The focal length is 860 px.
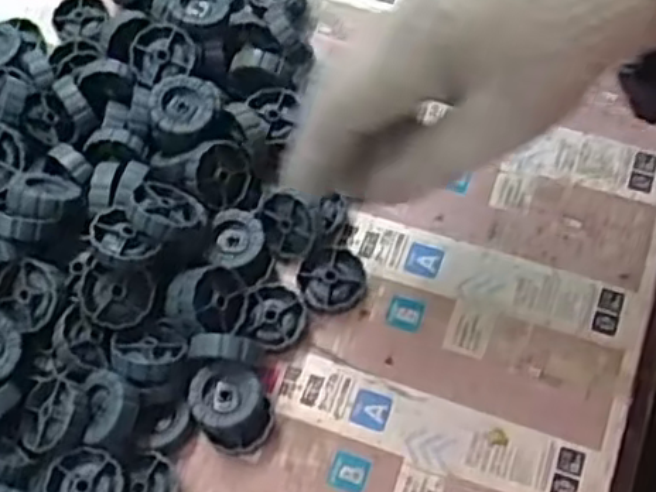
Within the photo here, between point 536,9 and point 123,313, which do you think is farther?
point 123,313

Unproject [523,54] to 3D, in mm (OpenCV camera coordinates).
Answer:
(80, -78, 354)

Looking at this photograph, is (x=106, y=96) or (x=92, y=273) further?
(x=106, y=96)

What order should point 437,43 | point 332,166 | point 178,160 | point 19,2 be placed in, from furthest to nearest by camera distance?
point 19,2 → point 178,160 → point 332,166 → point 437,43

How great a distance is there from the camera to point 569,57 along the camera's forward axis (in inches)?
14.12

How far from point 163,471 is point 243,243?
135mm

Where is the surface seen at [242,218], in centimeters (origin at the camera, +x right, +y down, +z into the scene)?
(-5.0, -1.6, 49.7)

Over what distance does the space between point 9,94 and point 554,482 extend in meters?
0.366

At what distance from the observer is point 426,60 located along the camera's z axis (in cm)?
36.0

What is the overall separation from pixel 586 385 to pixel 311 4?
1.006 feet

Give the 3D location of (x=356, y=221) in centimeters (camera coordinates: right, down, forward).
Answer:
(1.7, -1.5, 51.7)

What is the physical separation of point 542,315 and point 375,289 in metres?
0.095

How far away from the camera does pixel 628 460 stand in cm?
45.9

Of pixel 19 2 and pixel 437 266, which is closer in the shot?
pixel 437 266

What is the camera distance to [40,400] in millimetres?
448

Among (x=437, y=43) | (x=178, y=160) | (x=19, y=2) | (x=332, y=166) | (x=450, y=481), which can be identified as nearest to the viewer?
(x=437, y=43)

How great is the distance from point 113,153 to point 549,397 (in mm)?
281

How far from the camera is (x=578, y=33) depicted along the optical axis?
36.5 centimetres

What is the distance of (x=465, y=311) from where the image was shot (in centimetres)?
48.8

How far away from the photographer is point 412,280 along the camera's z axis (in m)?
0.501

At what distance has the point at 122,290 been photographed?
0.459 metres

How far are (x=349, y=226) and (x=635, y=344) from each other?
0.173 m

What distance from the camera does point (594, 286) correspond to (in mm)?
491
